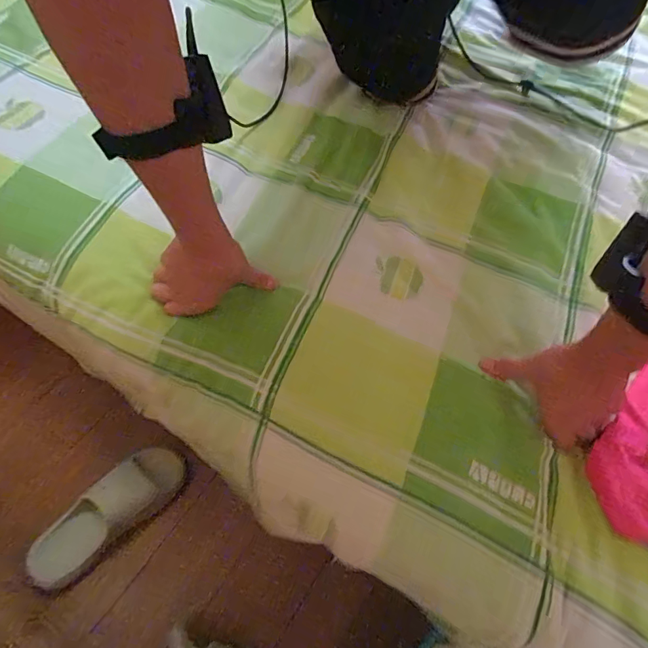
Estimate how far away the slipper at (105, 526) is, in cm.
73.3
